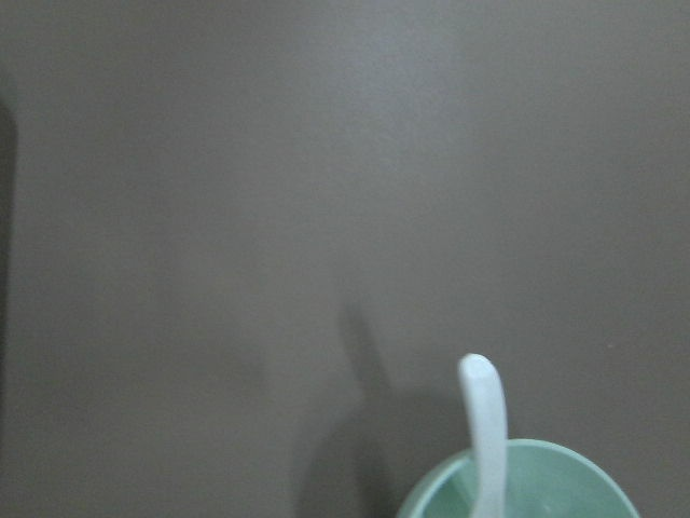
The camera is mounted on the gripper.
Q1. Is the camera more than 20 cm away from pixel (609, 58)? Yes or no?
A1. Yes.

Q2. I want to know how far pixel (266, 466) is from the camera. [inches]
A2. About 9.9 in.

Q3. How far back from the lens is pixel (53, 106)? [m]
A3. About 0.266 m.

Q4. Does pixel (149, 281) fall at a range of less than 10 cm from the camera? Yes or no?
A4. No.

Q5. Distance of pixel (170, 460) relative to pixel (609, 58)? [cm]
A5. About 40.7 cm.

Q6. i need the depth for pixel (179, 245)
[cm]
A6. About 26.5 cm.

